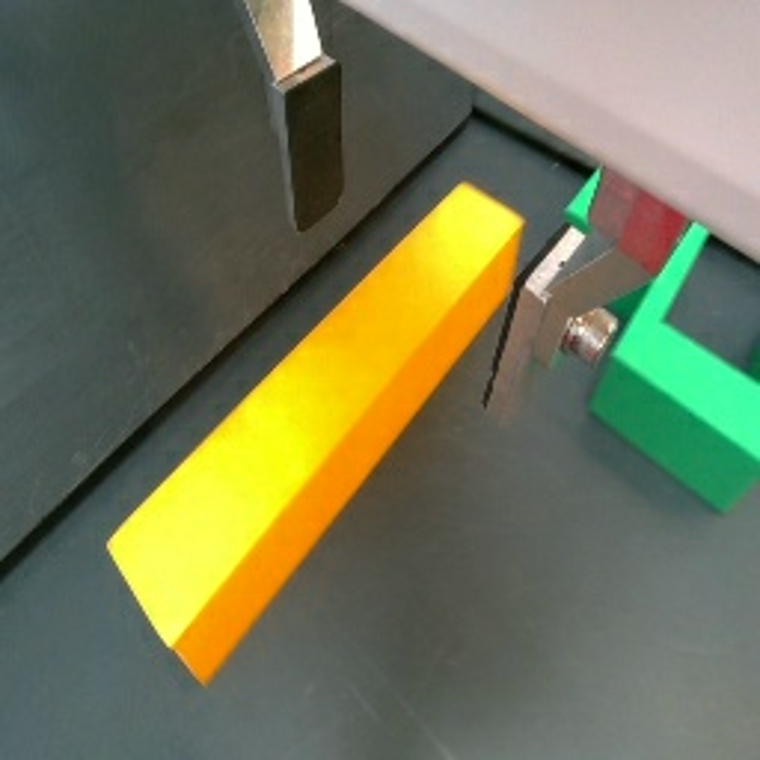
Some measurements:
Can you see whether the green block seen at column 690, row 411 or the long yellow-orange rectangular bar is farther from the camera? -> The green block.
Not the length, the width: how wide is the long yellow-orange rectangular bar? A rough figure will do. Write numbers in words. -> Two inches.
